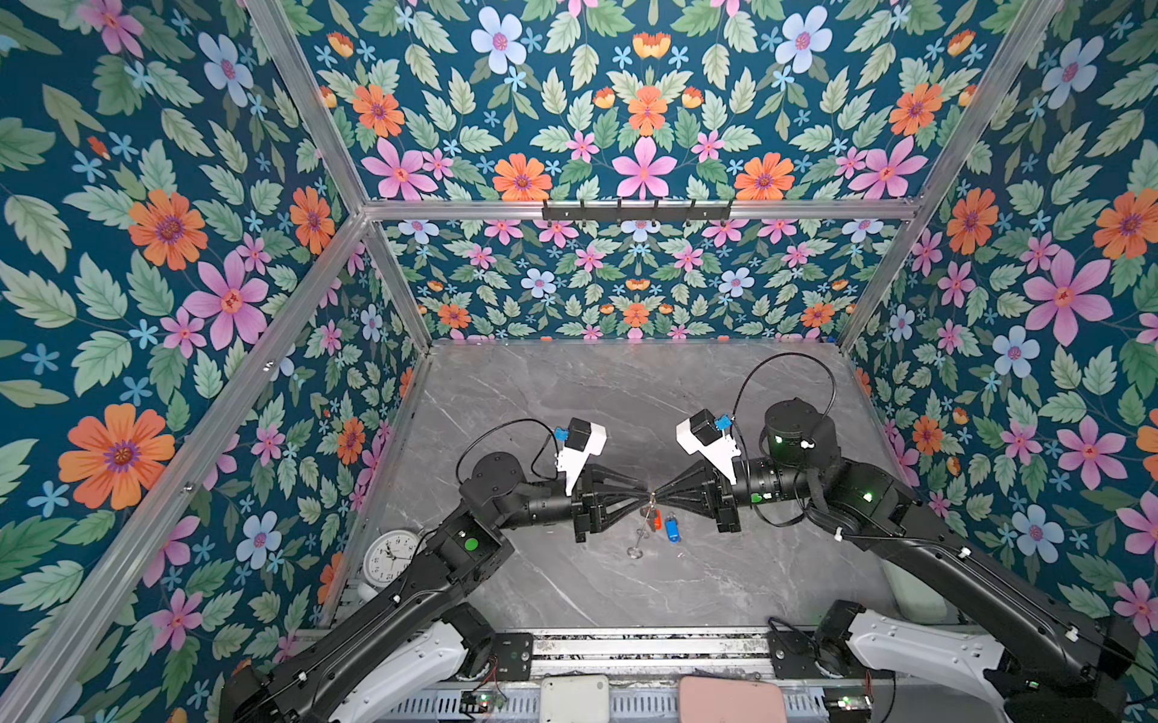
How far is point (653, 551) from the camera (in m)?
0.874
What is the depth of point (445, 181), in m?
0.912
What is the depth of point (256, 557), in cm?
70.7
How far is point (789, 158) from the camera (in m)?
0.882
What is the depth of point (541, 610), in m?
0.811
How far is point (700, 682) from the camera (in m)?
0.720
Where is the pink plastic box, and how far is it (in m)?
(697, 696), 0.702 m
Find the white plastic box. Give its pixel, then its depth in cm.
(560, 696), 70.5 cm
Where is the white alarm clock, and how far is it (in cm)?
(390, 552), 83.1 cm
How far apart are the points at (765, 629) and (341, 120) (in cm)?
121.6
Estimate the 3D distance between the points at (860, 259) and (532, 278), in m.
0.806
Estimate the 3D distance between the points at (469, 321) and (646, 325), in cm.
48.8
